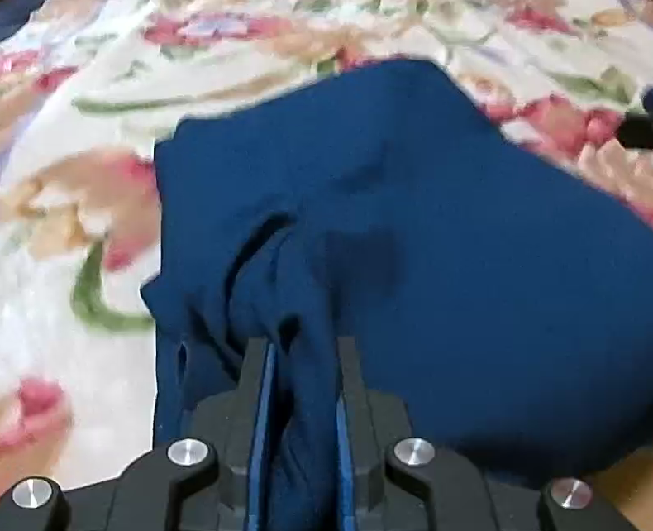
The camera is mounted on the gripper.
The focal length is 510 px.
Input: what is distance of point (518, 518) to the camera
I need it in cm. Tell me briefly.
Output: Around 6.8cm.
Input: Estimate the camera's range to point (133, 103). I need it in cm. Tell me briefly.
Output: Looks like 44.1cm.
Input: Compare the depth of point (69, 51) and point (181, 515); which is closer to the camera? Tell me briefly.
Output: Going with point (181, 515).
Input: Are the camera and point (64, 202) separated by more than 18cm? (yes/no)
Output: yes
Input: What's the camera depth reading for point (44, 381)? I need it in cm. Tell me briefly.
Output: About 21.2cm.
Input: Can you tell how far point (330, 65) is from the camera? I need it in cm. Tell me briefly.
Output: That's 53.4cm.
